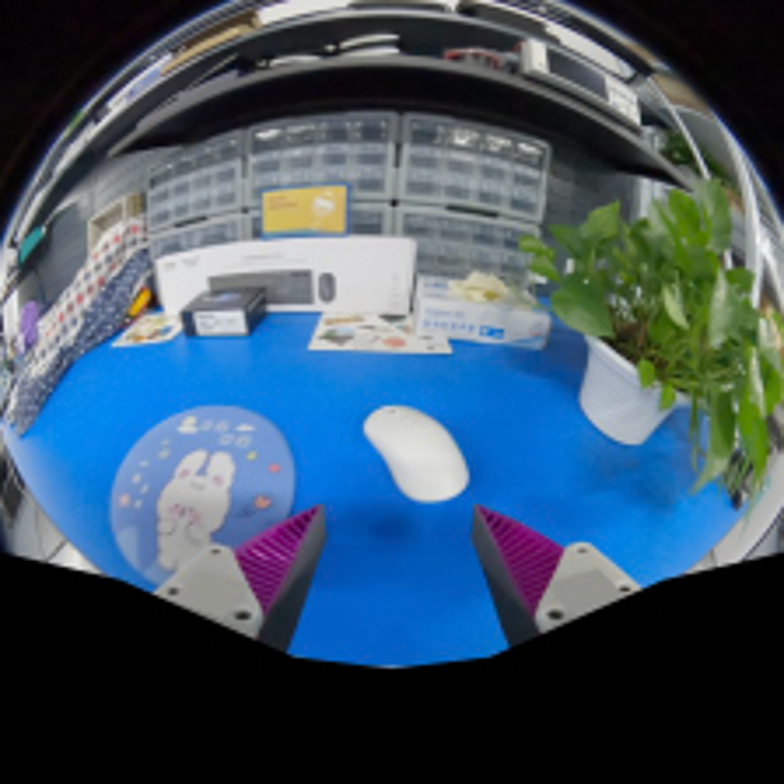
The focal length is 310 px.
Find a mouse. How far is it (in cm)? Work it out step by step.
Pixel: (421, 460)
Opposite edges: (390, 469), (447, 434)
Apparent size = √((447 − 390)² + (469 − 434)²) = 67 px
Actual size ≈ 5.8 cm
Distance from the camera = focal length × actual size / apparent size = 310 × 5.8 / 67 = 26.8 cm
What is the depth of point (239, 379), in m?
0.364
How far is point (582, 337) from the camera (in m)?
0.541
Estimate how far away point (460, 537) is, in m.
0.220
